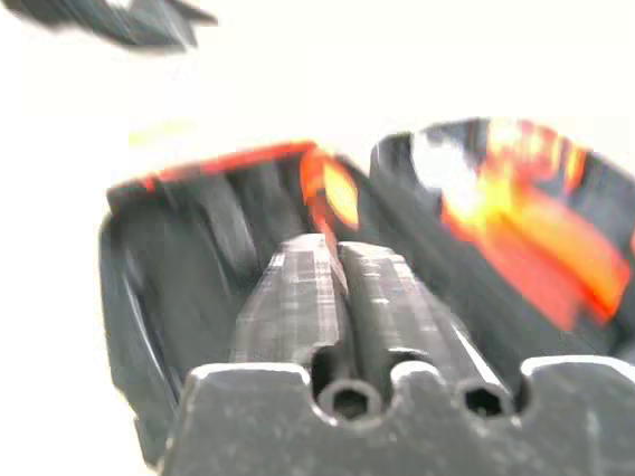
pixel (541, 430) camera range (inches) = 2.2
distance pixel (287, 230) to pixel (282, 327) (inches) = 6.0
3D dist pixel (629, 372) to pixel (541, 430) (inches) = 0.7
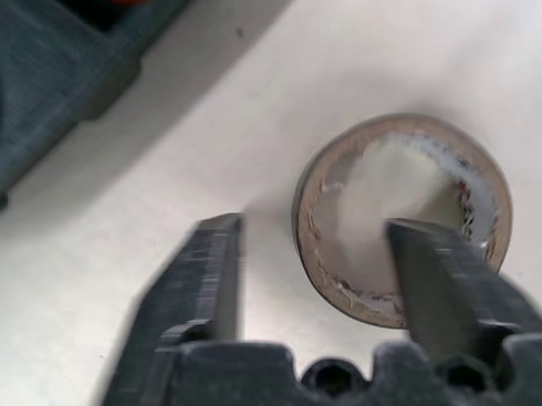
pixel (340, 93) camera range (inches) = 4.8
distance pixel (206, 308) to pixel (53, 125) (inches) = 2.2
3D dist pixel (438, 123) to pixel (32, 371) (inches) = 5.4
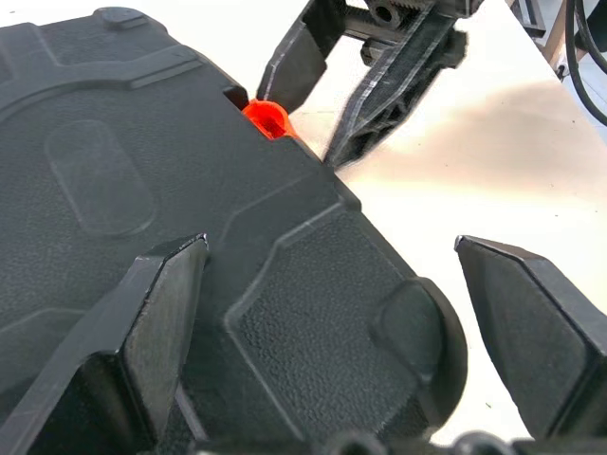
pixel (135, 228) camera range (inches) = 4.4
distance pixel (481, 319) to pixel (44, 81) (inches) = 6.8
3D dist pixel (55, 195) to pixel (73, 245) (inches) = 0.8
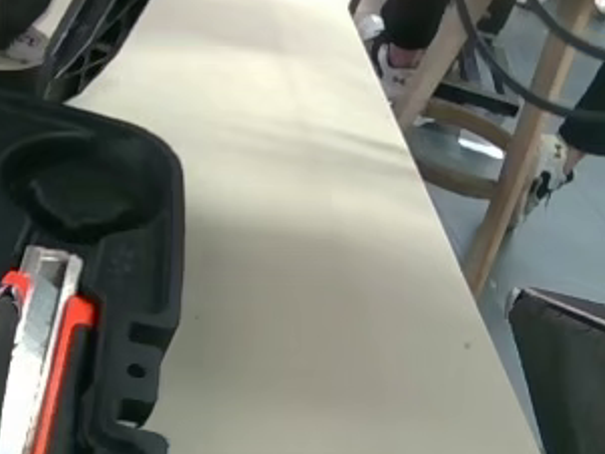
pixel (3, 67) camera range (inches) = 11.4
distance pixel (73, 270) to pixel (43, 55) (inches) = 4.9
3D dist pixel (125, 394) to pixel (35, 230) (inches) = 2.9
